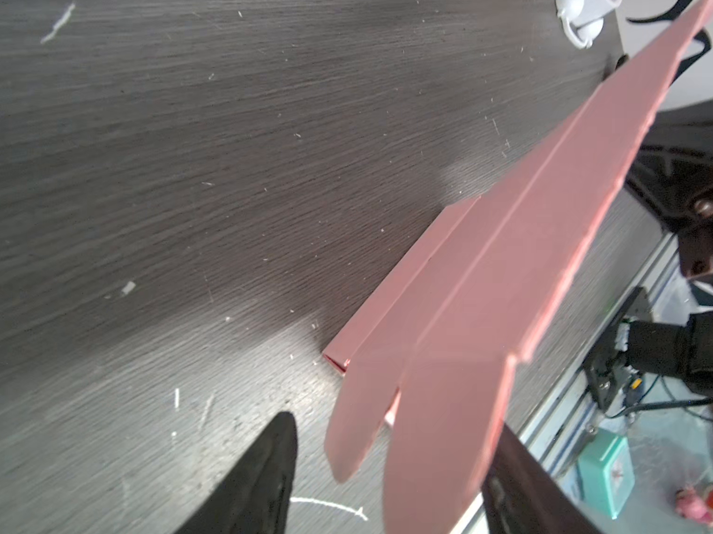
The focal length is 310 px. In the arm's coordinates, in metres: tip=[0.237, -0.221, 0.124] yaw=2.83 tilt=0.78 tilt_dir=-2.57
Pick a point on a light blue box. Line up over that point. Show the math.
Light blue box: at (604, 460)
Going straight down, the gripper lands at: (380, 433)
Gap right in the picture ≈ 0.344 m
Gap up in the picture ≈ -0.133 m
Picture right, in the arm's axes = (cos(yaw), sin(yaw)) = (cos(2.83), sin(2.83)) = (-0.952, 0.307)
Picture up, in the arm's axes = (-sin(yaw), cos(yaw)) = (-0.307, -0.952)
Move = gap right × picture right + gap up × picture up = 0.344 × (-0.952, 0.307) + (-0.133) × (-0.307, -0.952) = (-0.287, 0.232) m
New position = tip + move = (0.237, -0.221) + (-0.287, 0.232) = (-0.050, 0.011) m
Distance to move = √((-0.287)² + 0.232²) = 0.369 m
Lined up already (within 0.02 m)? 0.369 ≥ 0.02, so no
